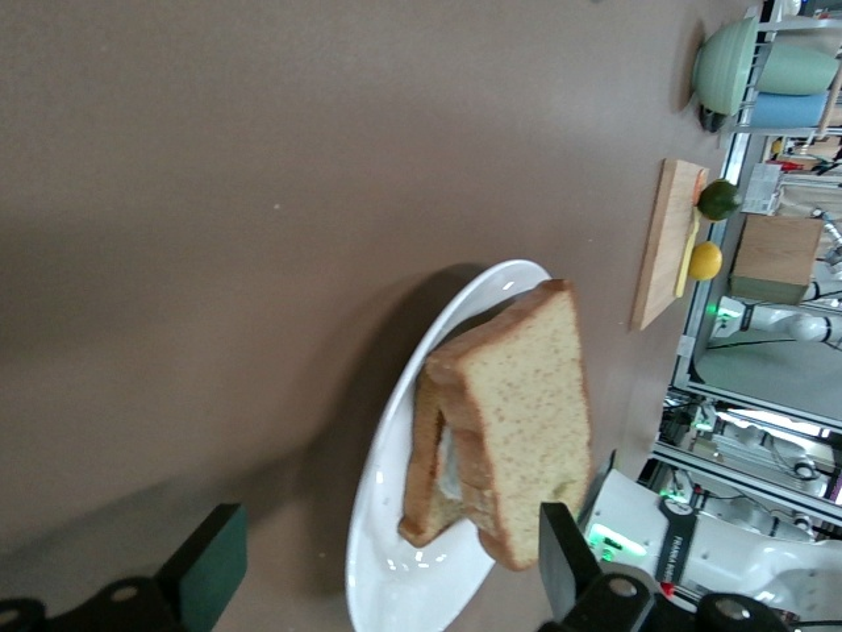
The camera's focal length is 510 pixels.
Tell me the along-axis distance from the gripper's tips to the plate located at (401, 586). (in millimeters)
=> 110 millimeters
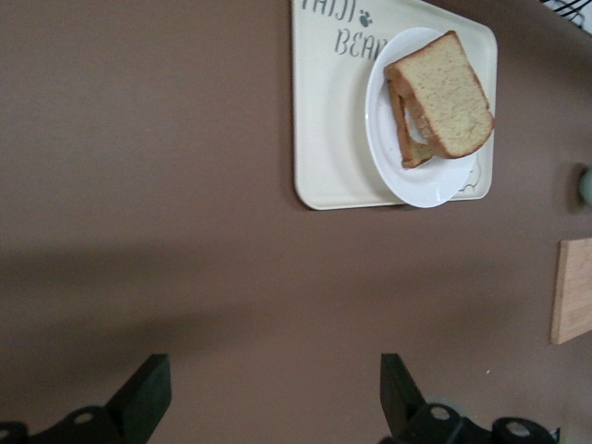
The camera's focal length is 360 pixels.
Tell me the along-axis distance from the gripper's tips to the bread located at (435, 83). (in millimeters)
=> 289 millimeters
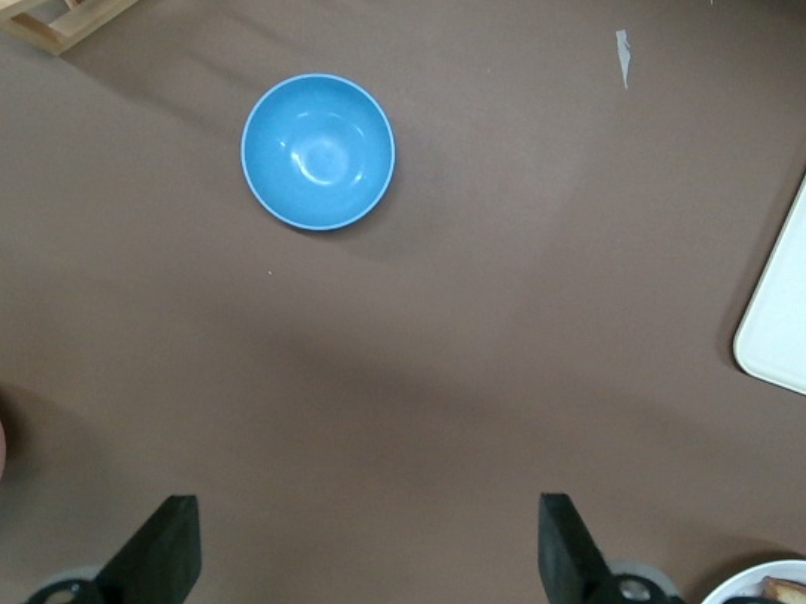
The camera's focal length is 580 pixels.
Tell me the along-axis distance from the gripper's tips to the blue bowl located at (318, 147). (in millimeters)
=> 388 millimeters
